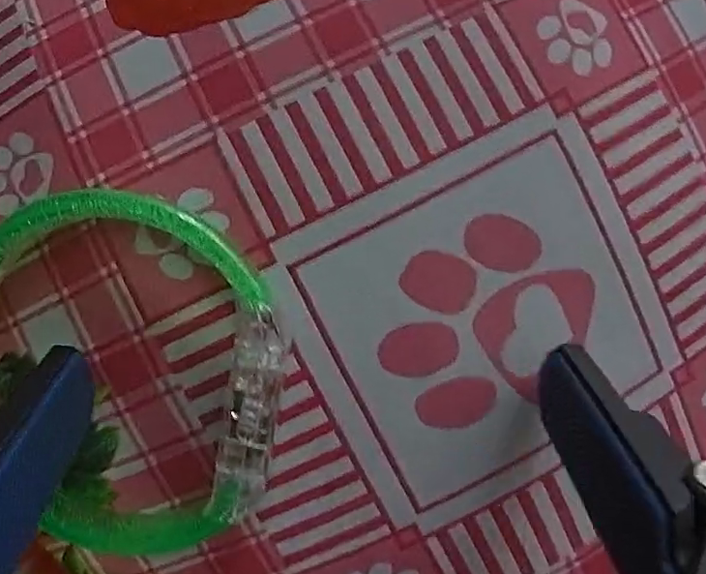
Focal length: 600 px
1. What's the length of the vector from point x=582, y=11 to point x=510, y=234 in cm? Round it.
6
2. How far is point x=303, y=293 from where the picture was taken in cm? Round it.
12
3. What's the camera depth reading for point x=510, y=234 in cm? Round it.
12
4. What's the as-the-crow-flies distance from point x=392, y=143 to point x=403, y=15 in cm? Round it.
3
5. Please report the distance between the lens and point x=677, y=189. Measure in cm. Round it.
12
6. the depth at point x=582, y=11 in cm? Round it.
12
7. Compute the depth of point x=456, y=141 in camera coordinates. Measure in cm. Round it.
12
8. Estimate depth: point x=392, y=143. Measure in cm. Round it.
12
